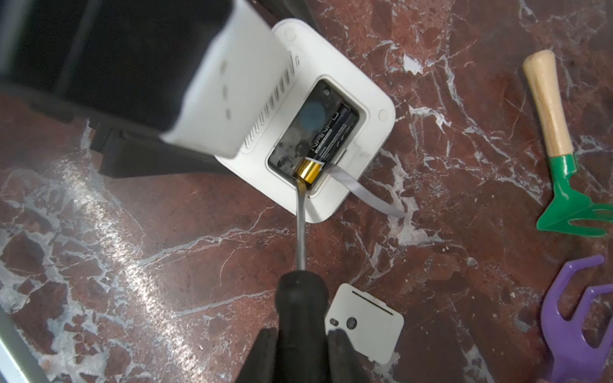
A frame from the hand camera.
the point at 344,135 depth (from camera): 16.0 cm
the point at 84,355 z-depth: 16.3 cm
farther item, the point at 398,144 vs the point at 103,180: the point at 398,144
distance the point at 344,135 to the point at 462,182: 13.9 cm
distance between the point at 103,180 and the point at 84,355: 10.4 cm
